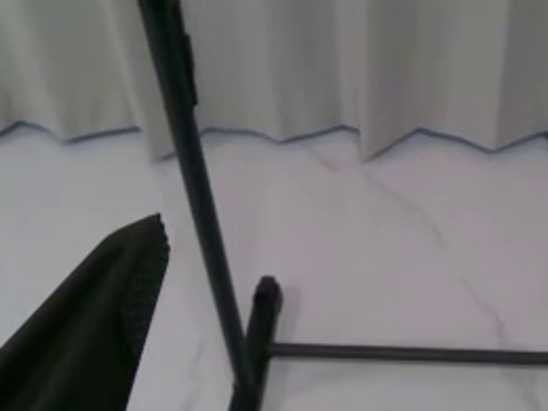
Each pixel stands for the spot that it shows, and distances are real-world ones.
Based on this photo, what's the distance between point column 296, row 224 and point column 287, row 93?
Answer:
~27 centimetres
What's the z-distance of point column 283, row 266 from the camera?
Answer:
~113 centimetres
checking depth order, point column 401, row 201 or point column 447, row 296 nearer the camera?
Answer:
point column 447, row 296
